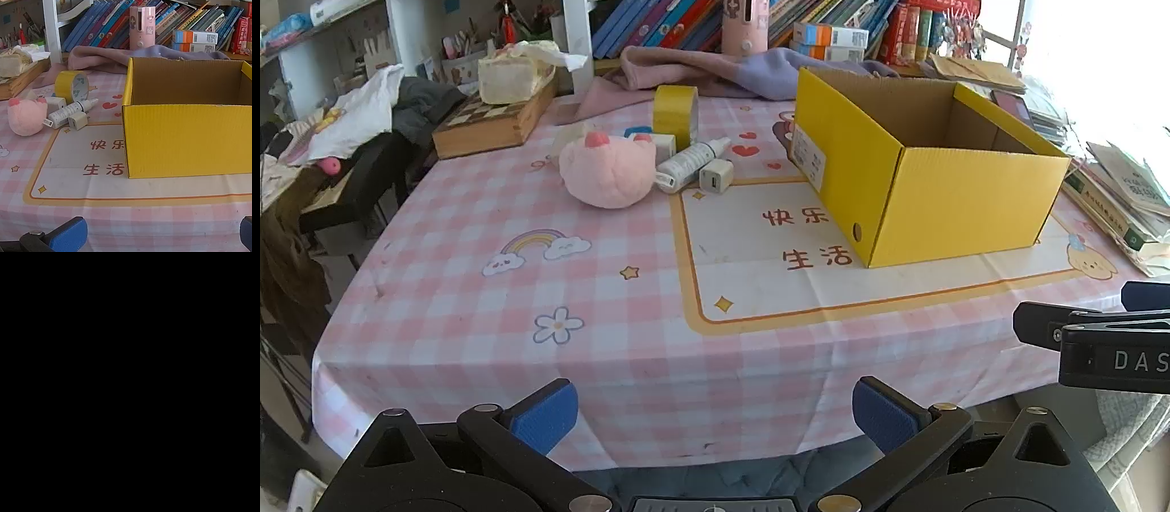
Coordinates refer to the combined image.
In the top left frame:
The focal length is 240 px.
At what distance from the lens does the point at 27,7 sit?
0.976m

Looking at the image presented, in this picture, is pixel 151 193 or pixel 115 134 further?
pixel 115 134

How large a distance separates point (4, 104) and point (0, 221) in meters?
0.399

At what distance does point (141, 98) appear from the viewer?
0.495 m

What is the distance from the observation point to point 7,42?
36.73 inches

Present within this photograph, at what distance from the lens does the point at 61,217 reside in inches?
11.50

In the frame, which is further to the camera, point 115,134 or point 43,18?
point 43,18

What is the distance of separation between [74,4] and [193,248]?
1.013 meters

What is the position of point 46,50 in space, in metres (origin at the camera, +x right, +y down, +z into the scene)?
(-0.315, -0.300, 0.858)

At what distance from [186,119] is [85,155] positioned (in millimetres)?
193

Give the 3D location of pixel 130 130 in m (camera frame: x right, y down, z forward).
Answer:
(0.005, 0.005, 0.292)

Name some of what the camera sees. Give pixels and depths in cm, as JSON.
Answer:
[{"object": "pink plush toy", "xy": [26, 117], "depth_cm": 42.5}, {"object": "yellow tape roll", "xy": [72, 86], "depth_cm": 49.8}, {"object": "yellow cardboard box", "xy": [208, 138], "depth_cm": 29.4}, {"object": "pink checked tablecloth", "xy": [170, 224], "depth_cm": 27.4}, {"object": "white charger plug", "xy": [77, 121], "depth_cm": 45.5}]

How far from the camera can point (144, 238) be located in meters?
0.290

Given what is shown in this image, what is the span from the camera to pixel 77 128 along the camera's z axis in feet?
1.515

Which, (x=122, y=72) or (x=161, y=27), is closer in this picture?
(x=122, y=72)

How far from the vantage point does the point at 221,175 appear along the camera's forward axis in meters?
0.329

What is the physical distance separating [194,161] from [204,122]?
0.209ft

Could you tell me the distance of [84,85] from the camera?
55.1 centimetres
